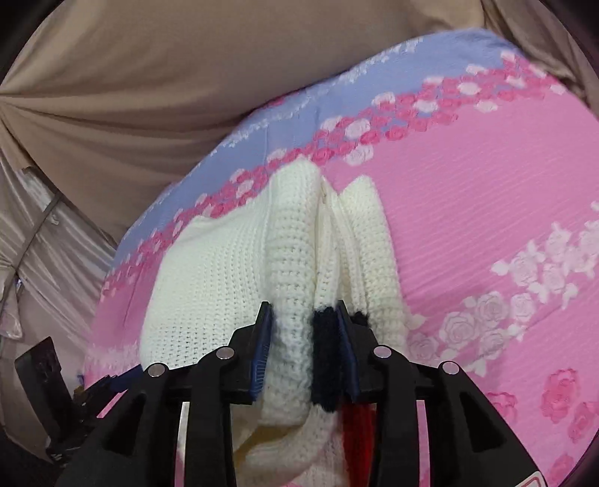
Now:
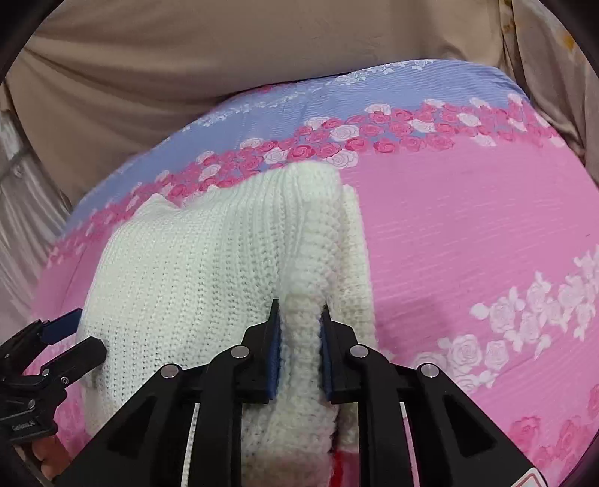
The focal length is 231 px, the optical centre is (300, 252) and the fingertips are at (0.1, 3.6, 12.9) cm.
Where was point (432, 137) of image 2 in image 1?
[437, 114]
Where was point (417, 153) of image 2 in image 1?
[426, 133]
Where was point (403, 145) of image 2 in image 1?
[412, 129]
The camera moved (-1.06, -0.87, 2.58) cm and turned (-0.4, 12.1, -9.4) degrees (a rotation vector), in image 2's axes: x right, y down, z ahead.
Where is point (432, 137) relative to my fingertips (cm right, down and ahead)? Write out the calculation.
Match in image 1: (437, 114)
Lens distortion: too large to triangulate
Depth by eye ~ 22.0 cm
Right of the camera ~ 16.0 cm
Down from the camera ~ -13.9 cm
From the fingertips = (right, down, depth) - fingertips = (16.0, -13.9, 22.0) - (0.1, 3.6, 12.9) = (15.9, -17.5, 9.1) cm
Between the fingers? no
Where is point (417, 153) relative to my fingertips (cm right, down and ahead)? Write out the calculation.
Match in image 1: (426, 133)
Lens distortion: too large to triangulate
Depth by eye ~ 21.0 cm
Right of the camera ~ 12.7 cm
Down from the camera ~ -10.7 cm
From the fingertips = (right, down, depth) - fingertips = (12.7, -10.7, 21.0) - (0.1, 3.6, 12.9) = (12.6, -14.3, 8.1) cm
Between the fingers? no
